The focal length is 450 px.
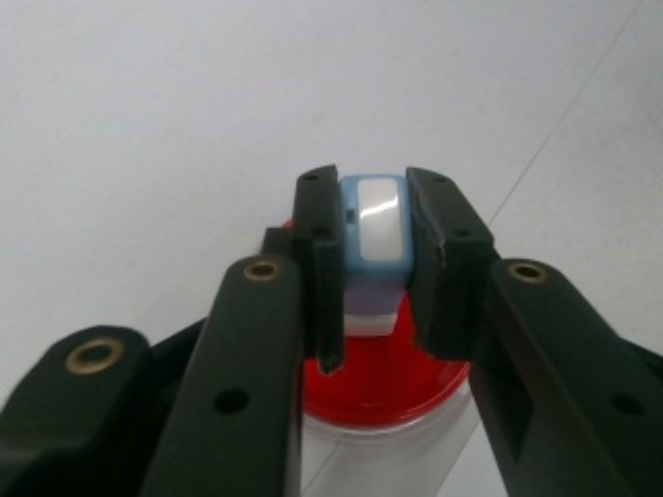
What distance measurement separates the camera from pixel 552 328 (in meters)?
0.062

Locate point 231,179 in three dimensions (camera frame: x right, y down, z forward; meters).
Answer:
(-0.040, -0.028, 0.181)

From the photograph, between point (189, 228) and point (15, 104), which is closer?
point (189, 228)

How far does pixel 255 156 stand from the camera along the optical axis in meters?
0.187

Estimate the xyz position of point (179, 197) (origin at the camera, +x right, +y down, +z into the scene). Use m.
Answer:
(-0.059, -0.020, 0.176)

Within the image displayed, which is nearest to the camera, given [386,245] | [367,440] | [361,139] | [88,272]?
[386,245]

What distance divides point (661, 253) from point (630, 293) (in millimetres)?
24

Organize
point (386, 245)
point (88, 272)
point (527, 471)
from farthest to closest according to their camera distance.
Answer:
1. point (88, 272)
2. point (386, 245)
3. point (527, 471)

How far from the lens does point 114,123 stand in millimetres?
195

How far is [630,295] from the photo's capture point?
0.519 feet

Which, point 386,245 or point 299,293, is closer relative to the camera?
point 299,293

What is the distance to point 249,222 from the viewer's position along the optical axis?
171 mm

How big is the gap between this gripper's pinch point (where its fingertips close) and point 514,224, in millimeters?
91

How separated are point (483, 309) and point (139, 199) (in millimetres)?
143

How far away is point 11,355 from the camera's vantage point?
0.474 ft

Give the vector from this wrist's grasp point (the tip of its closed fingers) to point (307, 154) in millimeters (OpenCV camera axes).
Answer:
(-17, -35, 81)

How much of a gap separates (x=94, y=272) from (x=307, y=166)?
0.089 meters

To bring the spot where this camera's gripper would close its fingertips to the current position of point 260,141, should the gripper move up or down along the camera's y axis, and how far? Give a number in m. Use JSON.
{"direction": "up", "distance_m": 0.041}

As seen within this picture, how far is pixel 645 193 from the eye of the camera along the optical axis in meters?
0.181

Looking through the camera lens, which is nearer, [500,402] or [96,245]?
[500,402]

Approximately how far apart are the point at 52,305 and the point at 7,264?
0.026m

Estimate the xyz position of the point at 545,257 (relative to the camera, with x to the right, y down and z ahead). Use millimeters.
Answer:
(80, 3, 165)

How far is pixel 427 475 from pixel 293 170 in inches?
4.72

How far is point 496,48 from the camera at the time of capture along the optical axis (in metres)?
0.225

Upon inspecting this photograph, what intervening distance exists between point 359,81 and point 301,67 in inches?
1.14

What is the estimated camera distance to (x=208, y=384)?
0.176ft

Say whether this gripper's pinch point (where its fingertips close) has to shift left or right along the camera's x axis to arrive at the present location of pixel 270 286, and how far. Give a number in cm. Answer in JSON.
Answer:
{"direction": "left", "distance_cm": 1.7}
